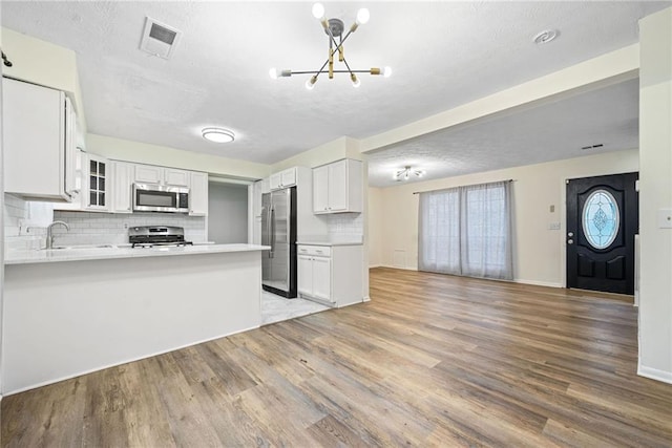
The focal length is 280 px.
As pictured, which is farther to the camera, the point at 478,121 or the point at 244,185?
the point at 244,185

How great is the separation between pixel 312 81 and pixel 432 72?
115 cm

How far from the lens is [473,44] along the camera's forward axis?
210 cm

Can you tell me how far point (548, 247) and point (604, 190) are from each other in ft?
4.32

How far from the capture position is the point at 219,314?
2.81 metres

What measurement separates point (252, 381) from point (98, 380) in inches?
44.1

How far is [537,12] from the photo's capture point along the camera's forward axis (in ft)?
5.85

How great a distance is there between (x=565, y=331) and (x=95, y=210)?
617 cm

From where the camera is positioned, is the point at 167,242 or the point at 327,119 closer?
the point at 327,119

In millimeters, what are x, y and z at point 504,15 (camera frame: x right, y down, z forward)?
(1100, -1364, 1812)

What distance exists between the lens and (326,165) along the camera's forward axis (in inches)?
176

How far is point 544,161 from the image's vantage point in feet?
17.8

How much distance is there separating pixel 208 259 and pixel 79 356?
1145 mm

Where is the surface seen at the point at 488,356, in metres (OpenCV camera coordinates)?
(1.30, 1.13, 2.37)

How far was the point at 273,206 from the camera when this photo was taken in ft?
16.1

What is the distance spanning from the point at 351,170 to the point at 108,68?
287cm

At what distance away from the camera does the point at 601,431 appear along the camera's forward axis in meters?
1.48

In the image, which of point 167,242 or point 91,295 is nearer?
point 91,295

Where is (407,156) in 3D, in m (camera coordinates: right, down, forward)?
(1.34, -1.25, 5.18)

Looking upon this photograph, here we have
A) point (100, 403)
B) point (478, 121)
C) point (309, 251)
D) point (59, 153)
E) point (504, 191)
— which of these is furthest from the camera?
point (504, 191)

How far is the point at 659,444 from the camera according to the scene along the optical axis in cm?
139

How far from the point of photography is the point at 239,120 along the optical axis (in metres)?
3.52

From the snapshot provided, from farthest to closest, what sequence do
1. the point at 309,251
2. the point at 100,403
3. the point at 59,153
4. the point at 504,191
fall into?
the point at 504,191 → the point at 309,251 → the point at 59,153 → the point at 100,403
